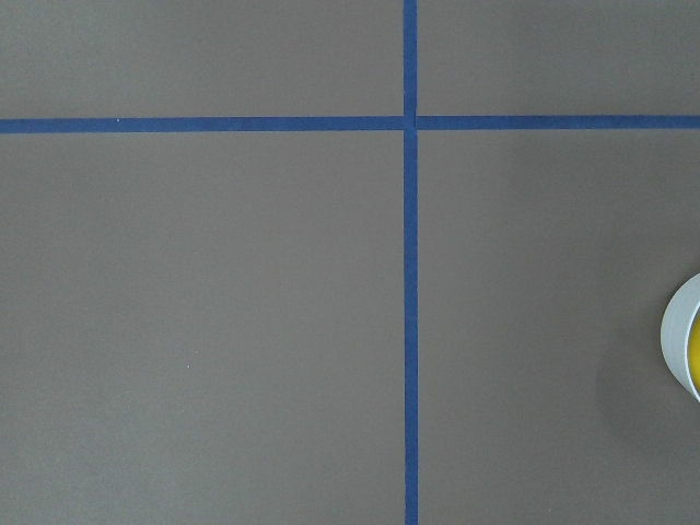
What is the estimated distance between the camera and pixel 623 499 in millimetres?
384

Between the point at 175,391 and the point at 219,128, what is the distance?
19.0 centimetres

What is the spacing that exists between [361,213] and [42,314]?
0.239 m

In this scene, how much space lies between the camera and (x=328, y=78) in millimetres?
354

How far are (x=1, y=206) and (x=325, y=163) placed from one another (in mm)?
229

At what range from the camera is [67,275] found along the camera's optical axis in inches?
14.19

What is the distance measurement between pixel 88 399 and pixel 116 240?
0.388 feet

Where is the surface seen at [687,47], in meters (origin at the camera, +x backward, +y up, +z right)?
(-0.358, 0.155, 0.239)

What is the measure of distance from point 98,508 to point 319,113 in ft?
1.083

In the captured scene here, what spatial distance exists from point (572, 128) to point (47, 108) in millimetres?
368

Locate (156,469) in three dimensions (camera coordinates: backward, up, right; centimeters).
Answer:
(-37.3, -15.0, -14.2)

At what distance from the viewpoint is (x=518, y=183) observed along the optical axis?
1.192 ft

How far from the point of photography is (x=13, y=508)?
0.372 m

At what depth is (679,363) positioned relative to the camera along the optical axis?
1.122 ft

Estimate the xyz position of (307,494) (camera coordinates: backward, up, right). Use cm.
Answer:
(-37.7, -17.0, -3.2)

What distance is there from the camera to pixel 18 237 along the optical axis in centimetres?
35.7

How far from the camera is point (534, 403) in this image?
0.376 meters

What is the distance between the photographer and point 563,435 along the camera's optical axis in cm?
37.9
